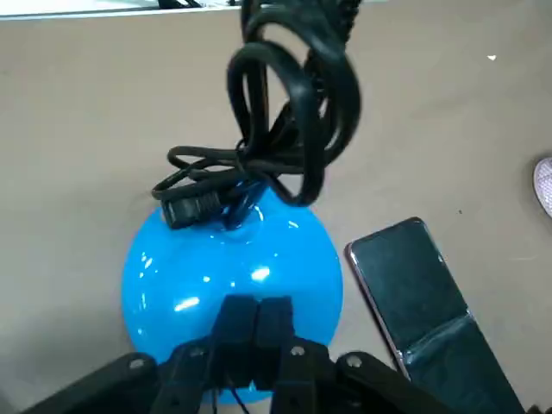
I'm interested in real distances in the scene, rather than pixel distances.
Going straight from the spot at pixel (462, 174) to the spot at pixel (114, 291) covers 29.7 cm.
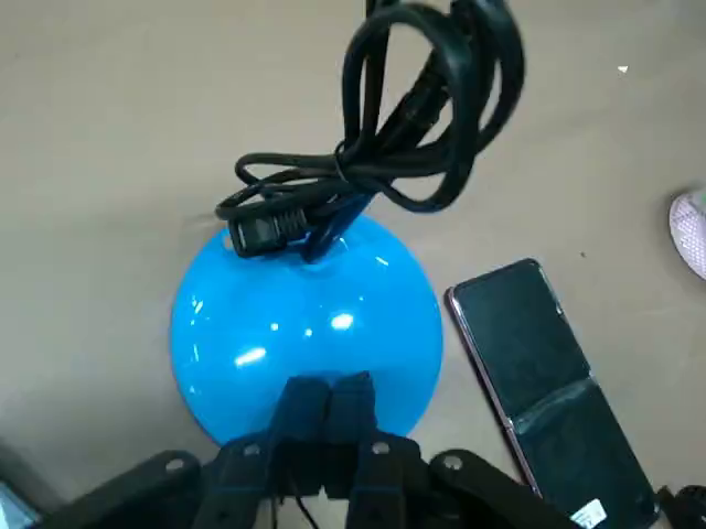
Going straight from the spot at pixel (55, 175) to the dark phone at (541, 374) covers 28.0 cm.
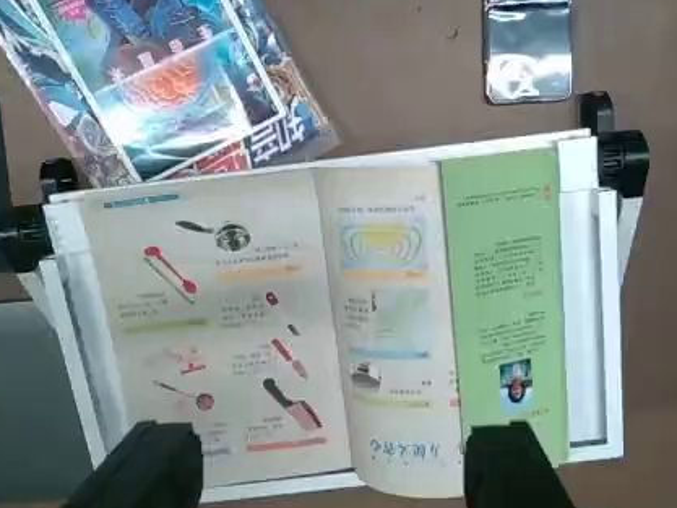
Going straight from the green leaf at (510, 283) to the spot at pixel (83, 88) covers 36.9 cm.
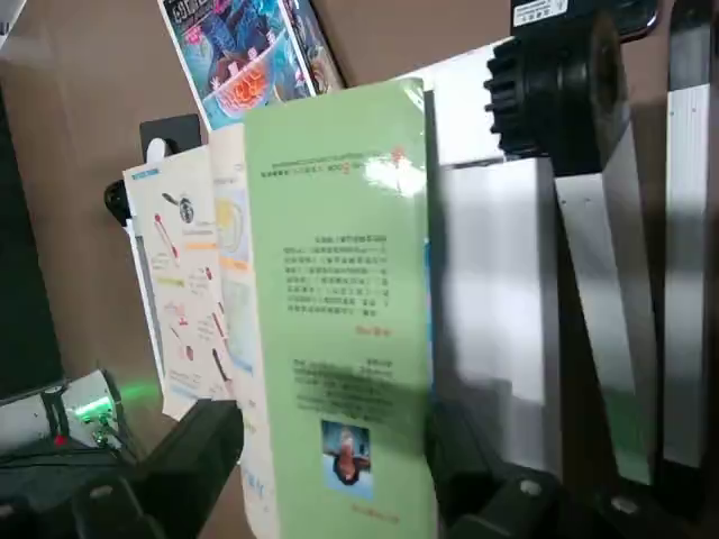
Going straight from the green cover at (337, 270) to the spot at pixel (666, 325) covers 15.9 cm.
